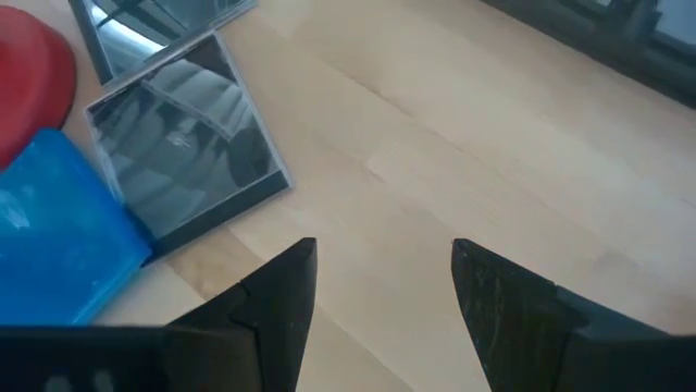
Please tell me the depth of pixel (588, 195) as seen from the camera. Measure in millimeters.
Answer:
219
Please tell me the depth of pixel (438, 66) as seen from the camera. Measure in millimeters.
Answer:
252
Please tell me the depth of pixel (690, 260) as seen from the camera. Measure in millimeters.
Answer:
203
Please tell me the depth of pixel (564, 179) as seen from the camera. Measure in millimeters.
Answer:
223
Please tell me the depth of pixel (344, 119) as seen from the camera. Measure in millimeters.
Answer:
255
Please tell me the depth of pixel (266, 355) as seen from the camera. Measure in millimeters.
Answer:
65
